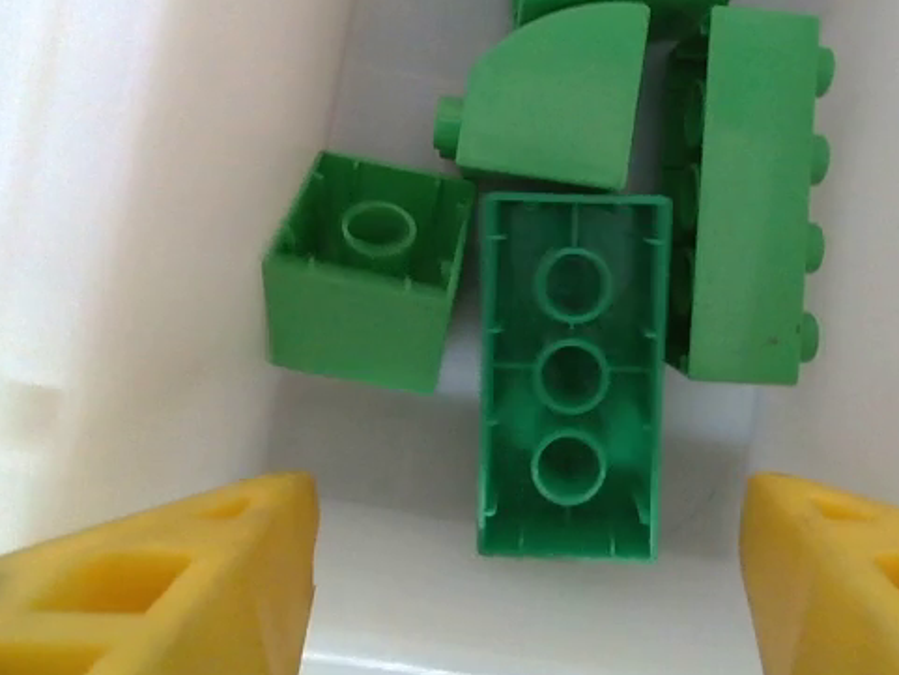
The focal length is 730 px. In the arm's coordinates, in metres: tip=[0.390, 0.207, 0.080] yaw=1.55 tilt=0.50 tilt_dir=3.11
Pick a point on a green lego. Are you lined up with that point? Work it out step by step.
Green lego: at (363, 258)
Where the gripper would land: (530, 443)
Offset right in the image ≈ -0.029 m
Offset up in the image ≈ 0.032 m
Image right, in the arm's axes = (cos(yaw), sin(yaw)) = (cos(1.55), sin(1.55)) = (0.021, 1.000)
Image up, in the arm's axes = (-sin(yaw), cos(yaw)) = (-1.000, 0.021)
Move = offset right × image right + offset up × image up = -0.029 × (0.021, 1.000) + 0.032 × (-1.000, 0.021) = (-0.033, -0.028) m
Target = tip + move = (0.390, 0.207) + (-0.033, -0.028) = (0.357, 0.179) m
Distance to move = √((-0.033)² + (-0.028)²) = 0.043 m
Lined up (within 0.02 m)? 0.043 ≥ 0.02, so no
